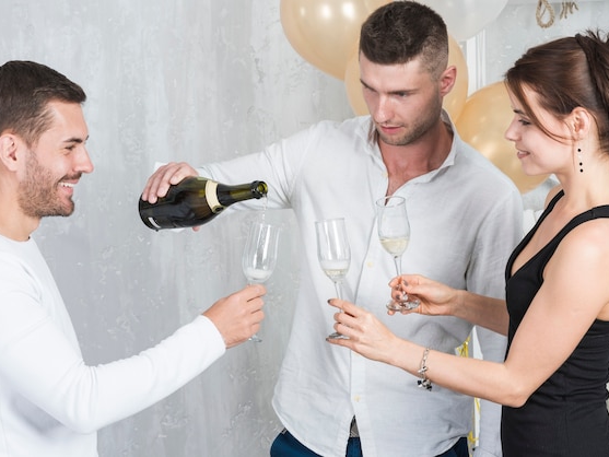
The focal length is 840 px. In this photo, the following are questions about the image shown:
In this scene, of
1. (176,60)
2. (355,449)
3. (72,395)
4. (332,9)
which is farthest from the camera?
(176,60)

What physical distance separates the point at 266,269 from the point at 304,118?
4.96 feet

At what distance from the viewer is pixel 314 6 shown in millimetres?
2174

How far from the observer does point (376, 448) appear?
1.80 metres

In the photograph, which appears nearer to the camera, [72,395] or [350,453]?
[72,395]

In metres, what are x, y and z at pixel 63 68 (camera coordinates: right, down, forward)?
(-0.66, -0.44, 2.30)

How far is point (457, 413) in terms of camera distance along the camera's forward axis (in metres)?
1.85

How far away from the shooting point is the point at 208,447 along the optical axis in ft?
9.08

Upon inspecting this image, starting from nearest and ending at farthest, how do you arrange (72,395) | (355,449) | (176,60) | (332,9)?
(72,395), (355,449), (332,9), (176,60)

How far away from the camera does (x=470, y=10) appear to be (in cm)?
219

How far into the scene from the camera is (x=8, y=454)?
1356 mm

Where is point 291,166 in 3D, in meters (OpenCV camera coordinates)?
(-0.03, -0.14, 1.97)

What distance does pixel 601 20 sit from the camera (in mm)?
2977

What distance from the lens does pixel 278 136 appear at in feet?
9.57

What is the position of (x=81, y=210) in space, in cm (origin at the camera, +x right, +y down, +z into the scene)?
(-63, -5, 238)

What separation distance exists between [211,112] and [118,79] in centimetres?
37

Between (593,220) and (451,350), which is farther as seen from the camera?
(451,350)

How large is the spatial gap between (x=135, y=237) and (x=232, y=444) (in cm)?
82

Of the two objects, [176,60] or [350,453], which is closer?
[350,453]

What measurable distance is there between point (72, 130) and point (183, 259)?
48.4 inches

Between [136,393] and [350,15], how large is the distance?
1.22 m

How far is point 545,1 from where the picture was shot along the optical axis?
2648 millimetres

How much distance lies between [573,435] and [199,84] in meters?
1.67
